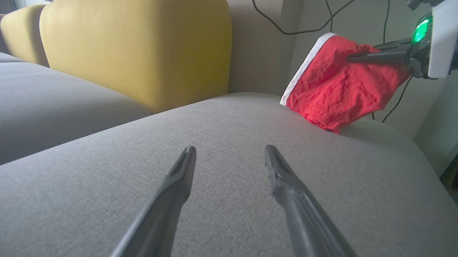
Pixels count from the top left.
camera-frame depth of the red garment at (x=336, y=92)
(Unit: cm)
It's 29.9 centimetres away.
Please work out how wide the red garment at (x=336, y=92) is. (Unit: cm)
Maybe 15.1 centimetres.
